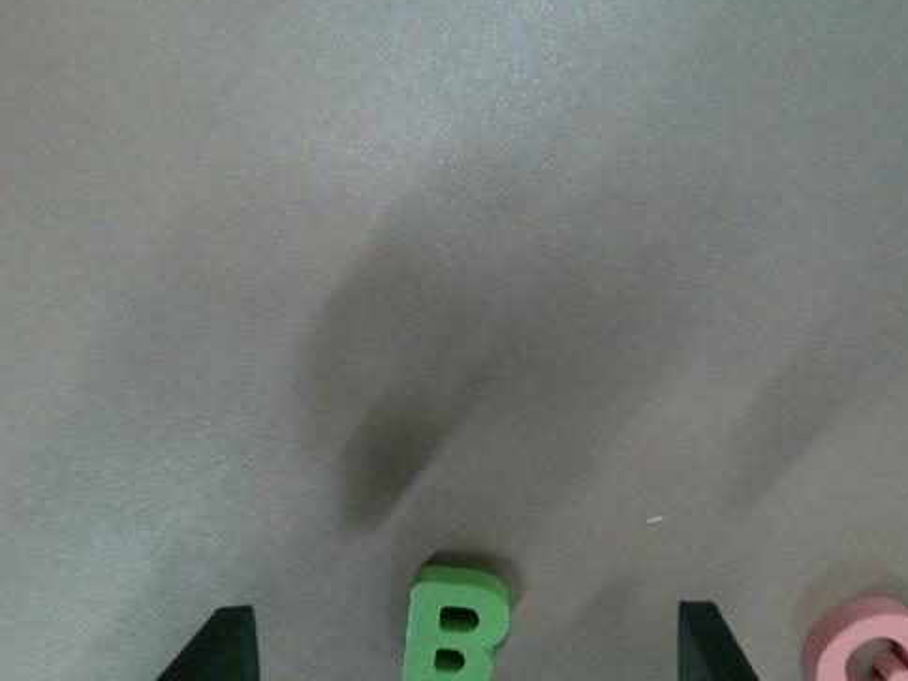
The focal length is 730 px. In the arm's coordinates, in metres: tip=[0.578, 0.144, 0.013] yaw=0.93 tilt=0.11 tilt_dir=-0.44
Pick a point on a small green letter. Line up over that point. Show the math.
Small green letter: pixel (459, 617)
Where the gripper would land: (469, 581)
Error right in the picture: about -0.003 m
Error up in the picture: about -0.014 m
Picture right, in the arm's axes = (cos(yaw), sin(yaw)) = (cos(0.93), sin(0.93)) = (0.598, 0.802)
Picture up, in the arm's axes = (-sin(yaw), cos(yaw)) = (-0.802, 0.598)
Move = error right * picture right + error up * picture up = -0.003 * (0.598, 0.802) + (-0.014) * (-0.802, 0.598) = (0.009, -0.011) m
Goal = tip + move = (0.578, 0.144) + (0.009, -0.011) = (0.587, 0.133) m
Distance to move = sqrt(0.009^2 + (-0.011)^2) = 0.014 m
Lined up to begin with (within 0.02 m)? 0.014 < 0.02, so yes
